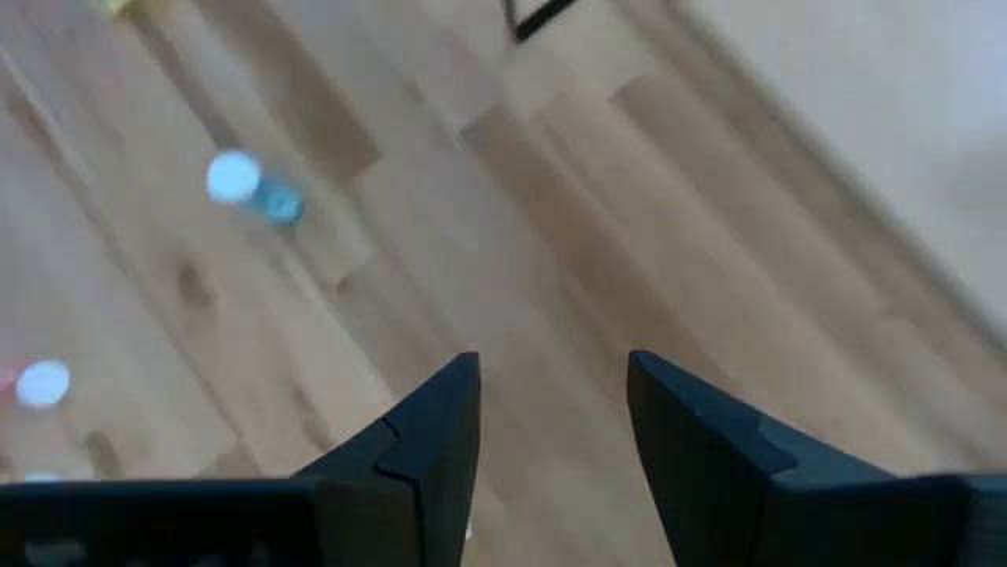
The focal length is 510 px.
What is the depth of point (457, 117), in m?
0.339
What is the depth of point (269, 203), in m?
0.302
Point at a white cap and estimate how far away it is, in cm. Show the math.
Pixel: (236, 170)
Edge pixels: (206, 177), (260, 177)
Apparent size = 260 − 206 = 54 px
Physical size ≈ 3.0 cm
Distance from the camera = focal length × physical size / apparent size = 510 × 3.0 / 54 = 28.3 cm
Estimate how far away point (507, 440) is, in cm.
31.0
